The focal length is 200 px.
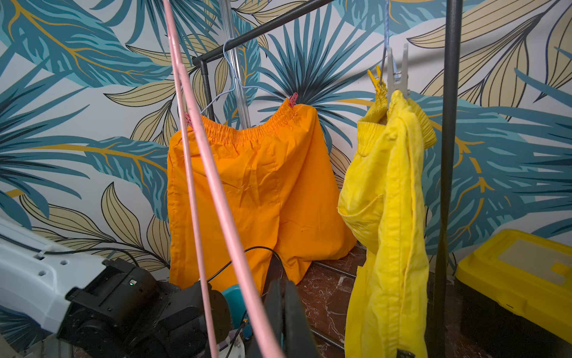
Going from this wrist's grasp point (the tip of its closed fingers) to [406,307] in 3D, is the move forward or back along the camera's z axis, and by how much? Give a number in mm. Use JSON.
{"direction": "forward", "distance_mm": 76}

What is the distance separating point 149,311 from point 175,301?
3.8 cm

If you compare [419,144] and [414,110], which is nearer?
[419,144]

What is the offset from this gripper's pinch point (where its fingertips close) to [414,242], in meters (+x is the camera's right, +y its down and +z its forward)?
(0.108, 0.000, 0.068)

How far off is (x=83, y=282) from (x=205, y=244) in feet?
1.188

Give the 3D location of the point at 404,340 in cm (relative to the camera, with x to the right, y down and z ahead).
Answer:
(10.7, 13.3, 17.4)

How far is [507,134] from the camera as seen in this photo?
427 millimetres

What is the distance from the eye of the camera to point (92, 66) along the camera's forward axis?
54.3 cm

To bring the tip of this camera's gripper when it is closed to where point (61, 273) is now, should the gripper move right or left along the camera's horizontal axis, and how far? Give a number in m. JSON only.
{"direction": "left", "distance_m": 0.238}

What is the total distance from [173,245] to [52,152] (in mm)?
369

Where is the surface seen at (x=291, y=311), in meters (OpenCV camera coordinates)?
(0.004, 0.045, 0.073)

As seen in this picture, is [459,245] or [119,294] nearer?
[119,294]

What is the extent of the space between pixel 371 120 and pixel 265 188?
30.2 cm

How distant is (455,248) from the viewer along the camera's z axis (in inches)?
21.32

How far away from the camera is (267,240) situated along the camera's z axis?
23.06 inches

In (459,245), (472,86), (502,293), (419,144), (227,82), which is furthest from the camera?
(227,82)

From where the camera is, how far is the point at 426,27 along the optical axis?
468mm

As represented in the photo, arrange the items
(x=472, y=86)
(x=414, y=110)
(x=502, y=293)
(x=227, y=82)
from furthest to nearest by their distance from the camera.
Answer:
(x=227, y=82) → (x=472, y=86) → (x=502, y=293) → (x=414, y=110)

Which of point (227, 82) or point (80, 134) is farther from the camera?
point (227, 82)

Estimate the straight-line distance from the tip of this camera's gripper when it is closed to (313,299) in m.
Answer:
0.509

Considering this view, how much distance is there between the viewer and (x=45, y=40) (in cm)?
47.9

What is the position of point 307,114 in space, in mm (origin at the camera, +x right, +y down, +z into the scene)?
(71, -153, 535)

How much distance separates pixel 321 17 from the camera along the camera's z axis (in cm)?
61.1

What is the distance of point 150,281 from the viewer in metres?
0.265

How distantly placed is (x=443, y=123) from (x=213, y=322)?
1.303 feet

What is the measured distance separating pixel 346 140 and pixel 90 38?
0.773m

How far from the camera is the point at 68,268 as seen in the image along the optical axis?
0.736 feet
